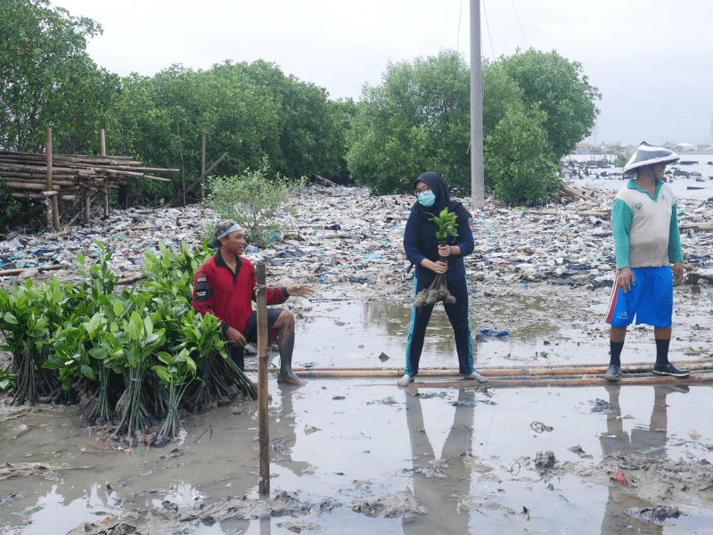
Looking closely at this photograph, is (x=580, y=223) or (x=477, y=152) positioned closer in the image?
(x=580, y=223)

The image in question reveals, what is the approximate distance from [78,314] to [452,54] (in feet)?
71.6

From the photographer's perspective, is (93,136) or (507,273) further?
(93,136)

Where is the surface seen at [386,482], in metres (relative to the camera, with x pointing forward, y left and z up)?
(3.36, -0.16, -1.16)

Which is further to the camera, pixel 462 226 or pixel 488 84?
pixel 488 84

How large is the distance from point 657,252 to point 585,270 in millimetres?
5047

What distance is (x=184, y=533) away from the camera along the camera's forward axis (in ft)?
9.45

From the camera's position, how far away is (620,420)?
4.22 metres

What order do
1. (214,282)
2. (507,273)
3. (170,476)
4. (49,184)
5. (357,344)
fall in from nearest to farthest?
1. (170,476)
2. (214,282)
3. (357,344)
4. (507,273)
5. (49,184)

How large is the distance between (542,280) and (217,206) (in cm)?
671

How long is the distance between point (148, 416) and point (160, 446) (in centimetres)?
33

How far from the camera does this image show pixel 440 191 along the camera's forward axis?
4.73 metres

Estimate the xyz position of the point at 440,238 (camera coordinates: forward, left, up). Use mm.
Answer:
(4625, -628, 216)

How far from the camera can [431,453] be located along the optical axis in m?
3.77

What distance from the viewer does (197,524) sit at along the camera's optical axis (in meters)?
2.96

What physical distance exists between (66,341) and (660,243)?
4.41 m

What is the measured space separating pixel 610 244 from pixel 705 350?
19.1 ft

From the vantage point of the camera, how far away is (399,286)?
9133mm

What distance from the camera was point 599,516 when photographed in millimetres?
2947

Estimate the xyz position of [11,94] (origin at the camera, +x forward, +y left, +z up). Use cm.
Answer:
(1348, 750, 377)

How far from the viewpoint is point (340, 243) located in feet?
41.0

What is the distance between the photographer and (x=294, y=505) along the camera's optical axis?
3117 millimetres

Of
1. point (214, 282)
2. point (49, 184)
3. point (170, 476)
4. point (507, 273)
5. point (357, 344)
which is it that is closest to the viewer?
point (170, 476)
